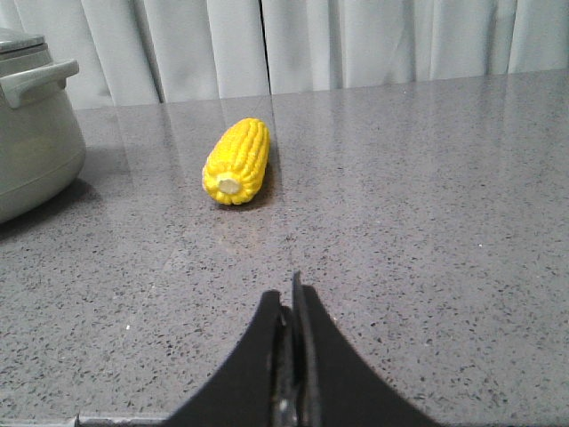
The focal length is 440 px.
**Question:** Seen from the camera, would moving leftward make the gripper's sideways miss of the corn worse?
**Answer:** no

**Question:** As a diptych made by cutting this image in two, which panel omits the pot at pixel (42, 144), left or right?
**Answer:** right

